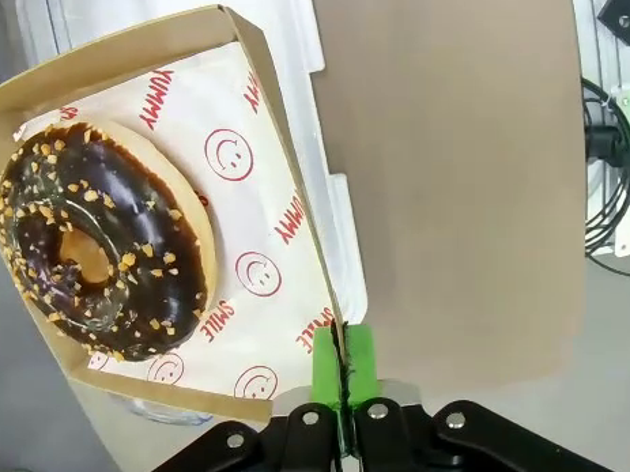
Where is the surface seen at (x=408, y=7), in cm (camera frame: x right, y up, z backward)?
(8.9, 21.0, -41.7)

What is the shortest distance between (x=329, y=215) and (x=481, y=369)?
278 mm

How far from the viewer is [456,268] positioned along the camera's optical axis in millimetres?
517

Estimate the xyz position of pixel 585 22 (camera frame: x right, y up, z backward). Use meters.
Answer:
(0.362, 0.277, -0.543)

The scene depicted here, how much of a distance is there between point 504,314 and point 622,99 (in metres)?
0.344

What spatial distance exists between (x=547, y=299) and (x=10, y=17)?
2.153 ft

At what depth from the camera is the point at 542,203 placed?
488 millimetres

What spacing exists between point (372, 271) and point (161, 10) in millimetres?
332

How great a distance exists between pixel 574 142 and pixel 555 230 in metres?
0.099

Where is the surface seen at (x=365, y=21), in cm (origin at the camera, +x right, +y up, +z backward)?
(4.8, 19.6, -42.1)

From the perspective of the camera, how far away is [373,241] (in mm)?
502

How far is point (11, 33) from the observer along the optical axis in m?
0.392

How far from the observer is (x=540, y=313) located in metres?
0.539

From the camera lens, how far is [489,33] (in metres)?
0.425

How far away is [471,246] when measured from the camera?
508 millimetres

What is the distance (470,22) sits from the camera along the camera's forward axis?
1.384ft

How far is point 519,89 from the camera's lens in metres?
0.443

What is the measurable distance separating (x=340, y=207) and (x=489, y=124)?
16.9 centimetres
